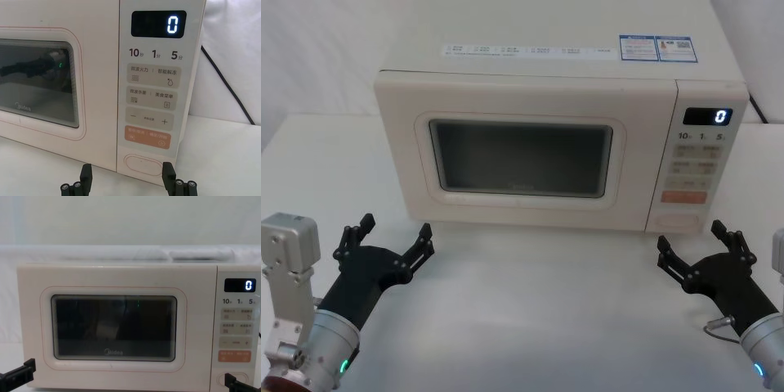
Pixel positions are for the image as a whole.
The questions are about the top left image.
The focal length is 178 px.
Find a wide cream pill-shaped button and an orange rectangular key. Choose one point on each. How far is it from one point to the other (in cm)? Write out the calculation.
Wide cream pill-shaped button: at (142, 165), depth: about 24.6 cm
Orange rectangular key: at (149, 136), depth: about 22.4 cm
Difference in the image plane: about 4.3 cm
Depth difference = 24.6 - 22.4 = 2.2 cm
Total distance = sqrt(difference in the image plane^2 + depth difference^2) = sqrt(4.3^2 + 2.2^2) = 4.8 cm
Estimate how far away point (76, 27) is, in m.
0.205
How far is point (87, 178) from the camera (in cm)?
15.4
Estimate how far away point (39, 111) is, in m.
0.291
